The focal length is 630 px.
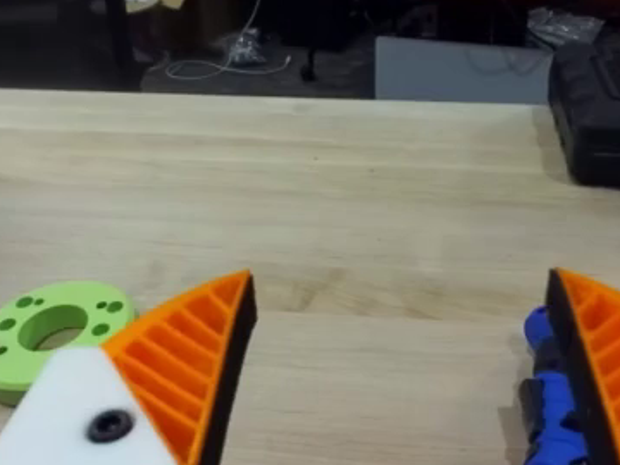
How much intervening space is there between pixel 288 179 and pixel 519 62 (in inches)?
42.25

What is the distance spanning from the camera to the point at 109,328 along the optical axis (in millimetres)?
391

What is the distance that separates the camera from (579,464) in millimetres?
258

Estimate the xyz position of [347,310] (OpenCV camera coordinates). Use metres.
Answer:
(0.024, 0.051, 0.409)

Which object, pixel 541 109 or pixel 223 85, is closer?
pixel 541 109

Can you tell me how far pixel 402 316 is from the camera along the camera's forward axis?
0.40 meters

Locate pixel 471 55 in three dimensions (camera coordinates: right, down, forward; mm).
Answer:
(380, -417, 1461)

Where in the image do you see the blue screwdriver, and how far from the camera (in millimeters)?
(555, 452), 267 millimeters

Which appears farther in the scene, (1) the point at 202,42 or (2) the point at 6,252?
(1) the point at 202,42

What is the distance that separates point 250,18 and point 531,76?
7.063 ft

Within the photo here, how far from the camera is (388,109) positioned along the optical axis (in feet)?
2.08

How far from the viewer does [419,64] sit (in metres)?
1.52

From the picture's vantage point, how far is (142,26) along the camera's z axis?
9.927 feet

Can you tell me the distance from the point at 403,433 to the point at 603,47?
431mm

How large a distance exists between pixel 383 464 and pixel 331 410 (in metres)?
0.04

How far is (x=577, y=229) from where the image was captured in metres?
0.45

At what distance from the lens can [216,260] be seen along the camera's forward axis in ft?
1.52

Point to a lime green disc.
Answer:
[52,333]

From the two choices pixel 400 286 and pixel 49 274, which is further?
pixel 49 274
